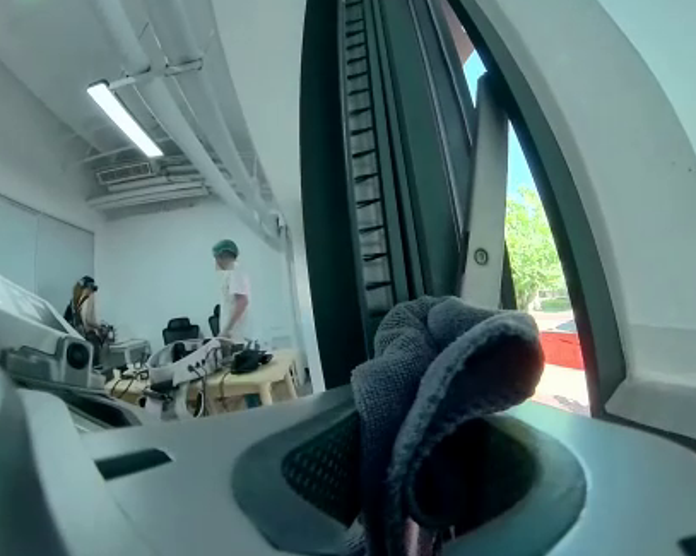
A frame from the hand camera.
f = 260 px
Operator: Where along the depth axis is the spot at (457,187), counting from the camera? (in inches)
Robot: The spot at (457,187) lies at roughly 7.1 inches from the camera.
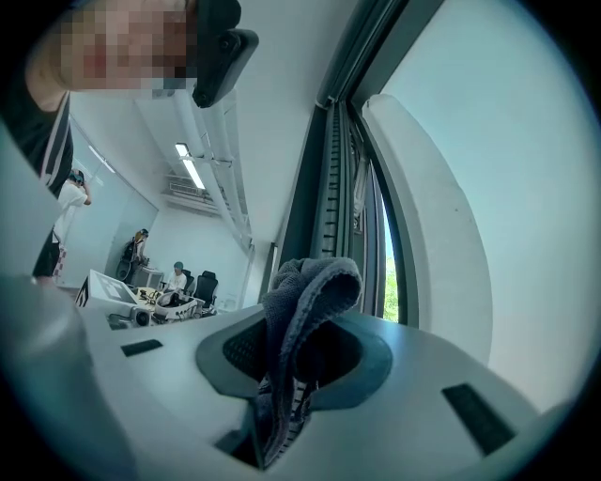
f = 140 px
Operator: Where along the depth axis is the spot at (176,213), counting from the camera? (in inches)
Robot: The spot at (176,213) lies at roughly 125.4 inches from the camera.
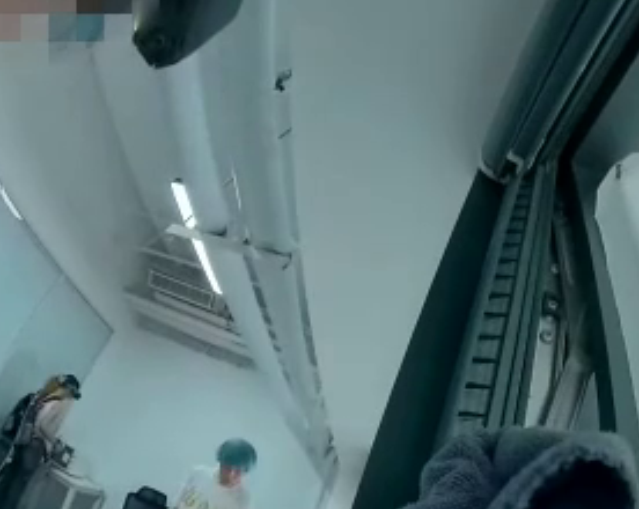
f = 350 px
Operator: Where along the depth axis is the spot at (582,116), counting from the camera? (in inches)
Robot: The spot at (582,116) lies at roughly 8.9 inches from the camera.
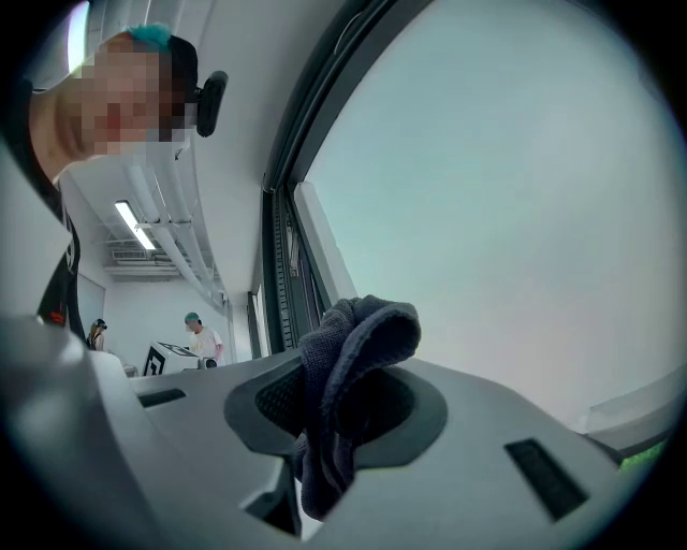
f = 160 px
Operator: Where along the depth axis is the spot at (379,243), counting from the camera? (in inches)
Robot: The spot at (379,243) lies at roughly 11.9 inches from the camera.
